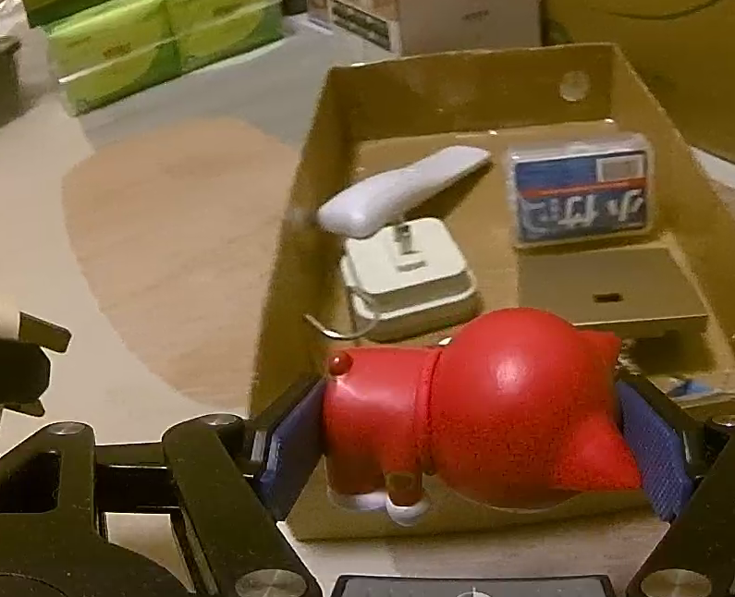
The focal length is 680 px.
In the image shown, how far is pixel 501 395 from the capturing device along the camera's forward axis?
117 millimetres

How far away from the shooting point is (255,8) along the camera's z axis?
706 millimetres

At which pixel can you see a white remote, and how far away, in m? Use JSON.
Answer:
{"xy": [398, 189], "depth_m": 0.391}

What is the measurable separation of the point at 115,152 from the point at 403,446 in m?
0.533

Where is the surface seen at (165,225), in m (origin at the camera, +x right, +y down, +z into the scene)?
(-0.143, -0.049, 0.473)

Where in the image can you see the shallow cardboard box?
[328, 138]

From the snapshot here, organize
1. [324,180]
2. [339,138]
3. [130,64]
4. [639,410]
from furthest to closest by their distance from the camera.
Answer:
[130,64], [339,138], [324,180], [639,410]

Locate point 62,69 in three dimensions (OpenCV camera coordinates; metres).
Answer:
(-0.317, -0.220, 0.629)

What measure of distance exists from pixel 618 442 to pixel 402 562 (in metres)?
0.165

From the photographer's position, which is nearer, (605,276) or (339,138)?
(605,276)

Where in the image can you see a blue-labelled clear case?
(581,197)

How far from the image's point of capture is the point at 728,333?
30.2 centimetres

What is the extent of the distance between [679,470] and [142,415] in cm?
29.5

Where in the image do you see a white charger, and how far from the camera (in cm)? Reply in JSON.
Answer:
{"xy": [410, 280], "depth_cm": 33.9}

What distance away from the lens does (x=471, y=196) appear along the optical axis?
0.438m

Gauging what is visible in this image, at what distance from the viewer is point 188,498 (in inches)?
3.11

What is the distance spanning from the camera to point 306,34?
74.4 centimetres

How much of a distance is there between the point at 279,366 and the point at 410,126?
27.7 centimetres

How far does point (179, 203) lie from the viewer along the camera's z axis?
0.493 meters

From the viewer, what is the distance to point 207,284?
1.355ft

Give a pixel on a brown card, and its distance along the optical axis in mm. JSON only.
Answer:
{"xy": [608, 296], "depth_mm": 312}

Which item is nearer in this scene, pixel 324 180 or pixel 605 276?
pixel 605 276
